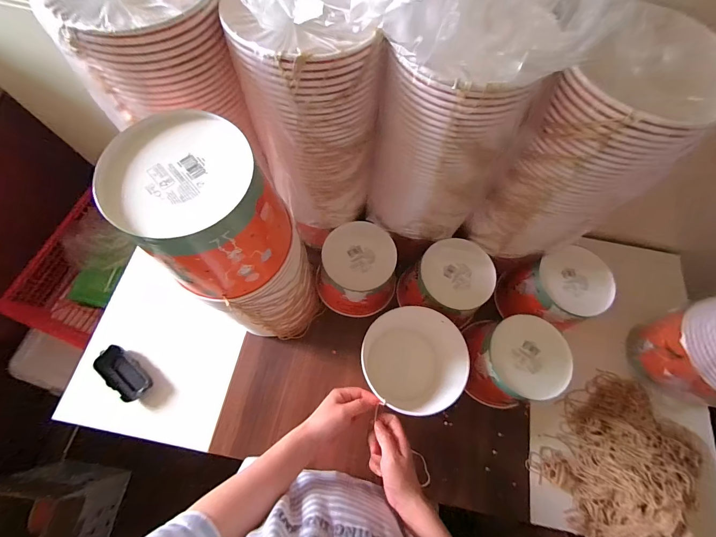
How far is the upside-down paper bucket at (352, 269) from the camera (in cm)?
59.2
